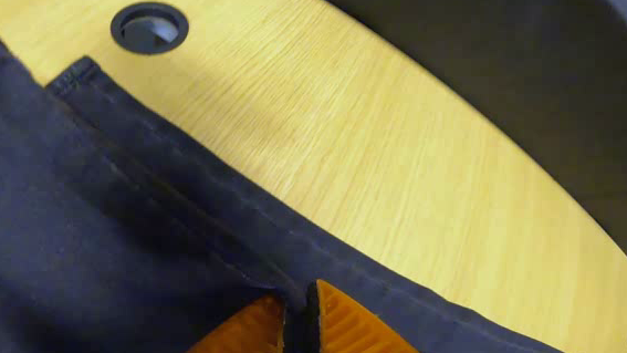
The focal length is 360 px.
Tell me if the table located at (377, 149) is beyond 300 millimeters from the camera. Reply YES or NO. NO.
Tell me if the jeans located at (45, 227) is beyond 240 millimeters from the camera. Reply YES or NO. NO.
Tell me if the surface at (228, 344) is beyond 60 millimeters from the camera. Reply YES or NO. YES.
